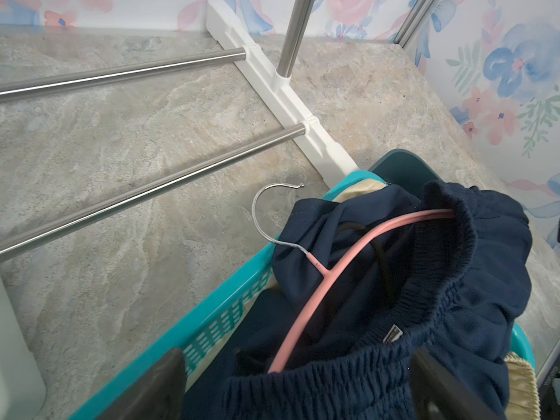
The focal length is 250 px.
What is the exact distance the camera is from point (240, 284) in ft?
0.618

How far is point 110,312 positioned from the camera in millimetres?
250

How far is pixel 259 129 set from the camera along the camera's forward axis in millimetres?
404

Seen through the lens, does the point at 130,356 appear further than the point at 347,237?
Yes

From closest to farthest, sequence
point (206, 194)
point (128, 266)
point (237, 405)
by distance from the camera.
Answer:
point (237, 405)
point (128, 266)
point (206, 194)

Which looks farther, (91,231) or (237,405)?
(91,231)

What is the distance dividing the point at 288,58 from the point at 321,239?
0.925 feet

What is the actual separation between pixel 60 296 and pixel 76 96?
0.235 metres

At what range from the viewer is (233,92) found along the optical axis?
424mm

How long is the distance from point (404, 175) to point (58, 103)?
1.600 ft

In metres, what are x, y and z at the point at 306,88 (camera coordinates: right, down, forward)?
(0.052, -0.218, 0.486)

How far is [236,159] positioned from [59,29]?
1.036 feet

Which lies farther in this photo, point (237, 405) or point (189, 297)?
point (189, 297)

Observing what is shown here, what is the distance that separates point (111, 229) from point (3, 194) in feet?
0.328

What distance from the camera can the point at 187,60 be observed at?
41.0 cm

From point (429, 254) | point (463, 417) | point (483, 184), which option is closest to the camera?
point (463, 417)

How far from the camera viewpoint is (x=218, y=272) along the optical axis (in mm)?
291

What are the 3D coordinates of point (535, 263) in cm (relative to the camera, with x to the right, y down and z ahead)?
(51.0, 10.0, 45.4)

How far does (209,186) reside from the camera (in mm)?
337

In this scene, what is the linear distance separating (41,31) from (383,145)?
54.6cm

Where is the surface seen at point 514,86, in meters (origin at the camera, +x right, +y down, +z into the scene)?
(0.530, -0.262, 0.528)

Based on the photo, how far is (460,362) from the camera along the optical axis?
0.500 ft

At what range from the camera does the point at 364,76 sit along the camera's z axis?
22.26 inches
